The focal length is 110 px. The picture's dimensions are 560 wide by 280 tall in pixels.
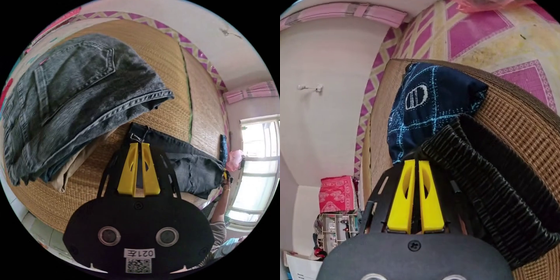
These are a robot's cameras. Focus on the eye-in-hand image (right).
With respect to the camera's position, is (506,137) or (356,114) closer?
(506,137)

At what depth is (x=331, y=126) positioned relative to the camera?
6.107ft

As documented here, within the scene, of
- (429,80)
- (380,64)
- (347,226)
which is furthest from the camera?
(347,226)

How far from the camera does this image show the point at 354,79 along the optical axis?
1.54 metres

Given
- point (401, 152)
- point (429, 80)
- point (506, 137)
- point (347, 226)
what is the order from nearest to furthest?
1. point (506, 137)
2. point (429, 80)
3. point (401, 152)
4. point (347, 226)

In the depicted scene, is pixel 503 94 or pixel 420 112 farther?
pixel 420 112

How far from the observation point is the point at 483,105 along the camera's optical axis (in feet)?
0.51

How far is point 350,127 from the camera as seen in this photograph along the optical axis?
6.786 feet

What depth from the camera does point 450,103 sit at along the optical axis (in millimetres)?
174

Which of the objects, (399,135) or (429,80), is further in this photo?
(399,135)

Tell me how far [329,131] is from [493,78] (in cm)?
269.4

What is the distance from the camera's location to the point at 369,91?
1784 millimetres

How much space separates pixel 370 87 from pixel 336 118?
0.91 meters

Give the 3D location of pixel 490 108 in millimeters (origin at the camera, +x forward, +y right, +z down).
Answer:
(143, 104, -50)

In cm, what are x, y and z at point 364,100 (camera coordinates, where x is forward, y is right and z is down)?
(184.4, -100.1, -75.5)

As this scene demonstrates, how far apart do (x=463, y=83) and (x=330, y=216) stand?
4139 millimetres

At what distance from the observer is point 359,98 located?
179.6 centimetres

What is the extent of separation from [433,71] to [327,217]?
4.17m

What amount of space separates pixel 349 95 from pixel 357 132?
2.750 ft

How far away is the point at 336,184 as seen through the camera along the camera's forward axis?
263.9 cm

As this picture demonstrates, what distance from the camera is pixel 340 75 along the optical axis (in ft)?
4.58

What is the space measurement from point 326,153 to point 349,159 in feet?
2.04

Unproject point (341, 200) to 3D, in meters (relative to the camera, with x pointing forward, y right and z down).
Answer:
(2.364, -2.306, 1.643)
